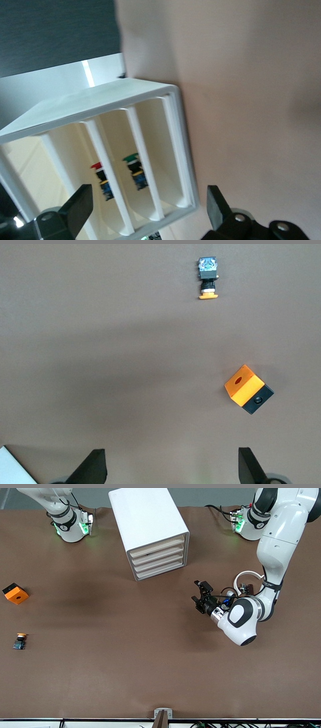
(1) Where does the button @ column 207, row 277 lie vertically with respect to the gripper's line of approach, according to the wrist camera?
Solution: up: 20.9 cm
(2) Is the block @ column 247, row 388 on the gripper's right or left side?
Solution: right
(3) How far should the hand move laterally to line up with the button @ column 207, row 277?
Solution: right: 5.4 cm
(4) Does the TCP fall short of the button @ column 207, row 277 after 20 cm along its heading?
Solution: yes
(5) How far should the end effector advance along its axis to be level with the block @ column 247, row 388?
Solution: 31.2 cm
